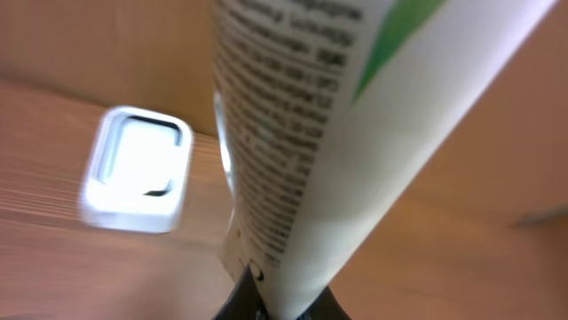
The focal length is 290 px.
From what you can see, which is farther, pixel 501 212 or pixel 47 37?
pixel 501 212

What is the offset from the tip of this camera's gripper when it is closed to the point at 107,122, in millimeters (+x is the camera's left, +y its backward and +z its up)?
(180, -201, 73)

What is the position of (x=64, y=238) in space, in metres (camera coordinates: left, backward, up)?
(0.233, -0.306, -0.086)

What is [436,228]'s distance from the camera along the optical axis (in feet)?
1.726

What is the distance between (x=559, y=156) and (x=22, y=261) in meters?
0.700

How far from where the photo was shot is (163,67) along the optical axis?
13.53 inches

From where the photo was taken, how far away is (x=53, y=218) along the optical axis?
31.1 centimetres

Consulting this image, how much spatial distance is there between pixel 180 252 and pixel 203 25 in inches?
10.12

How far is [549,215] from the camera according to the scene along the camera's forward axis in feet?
1.973

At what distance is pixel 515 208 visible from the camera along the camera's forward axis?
572 mm

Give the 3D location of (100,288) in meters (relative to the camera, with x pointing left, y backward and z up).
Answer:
(0.189, -0.298, -0.135)

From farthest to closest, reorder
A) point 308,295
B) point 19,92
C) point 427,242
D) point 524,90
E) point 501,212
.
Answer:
point 501,212 → point 427,242 → point 19,92 → point 524,90 → point 308,295

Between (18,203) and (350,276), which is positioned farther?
(350,276)

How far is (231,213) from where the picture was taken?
1.280ft

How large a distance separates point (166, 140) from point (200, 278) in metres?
0.166

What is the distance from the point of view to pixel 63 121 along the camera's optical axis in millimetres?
364

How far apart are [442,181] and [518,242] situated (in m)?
0.269

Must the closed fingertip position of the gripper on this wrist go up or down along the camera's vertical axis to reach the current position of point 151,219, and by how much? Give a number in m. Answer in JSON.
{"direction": "down", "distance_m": 0.031}

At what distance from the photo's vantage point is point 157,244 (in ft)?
1.112

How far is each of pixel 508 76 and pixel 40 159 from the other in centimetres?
54.2

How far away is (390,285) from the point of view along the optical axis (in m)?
0.432

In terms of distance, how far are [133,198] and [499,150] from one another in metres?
0.499

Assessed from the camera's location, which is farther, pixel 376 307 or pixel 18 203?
pixel 376 307

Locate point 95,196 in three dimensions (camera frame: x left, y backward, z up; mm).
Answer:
(184, -282, -38)

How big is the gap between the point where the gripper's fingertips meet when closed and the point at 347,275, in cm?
35.8

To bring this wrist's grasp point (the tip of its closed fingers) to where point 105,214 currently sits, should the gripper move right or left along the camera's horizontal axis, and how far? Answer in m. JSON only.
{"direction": "left", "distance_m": 0.185}

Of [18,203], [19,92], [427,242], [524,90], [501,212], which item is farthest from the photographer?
[501,212]
